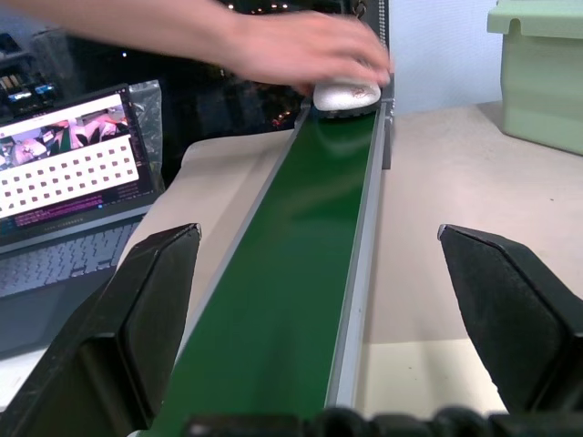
Ranking point column 125, row 103 and point column 345, row 138 by depth, the farther comes out as point column 125, row 103.
Looking through the camera, point column 291, row 391 is about 143 millimetres away.
The camera's distance to point column 187, row 256 comes out to 95 millimetres.
From the lens, point column 45, row 269 is about 507 millimetres away.
Measured point to point, point column 556, row 44 and point column 345, row 138 are 211 millimetres apart.
The distance separating point column 45, row 269 and point column 125, row 103 is roughly 290 millimetres.
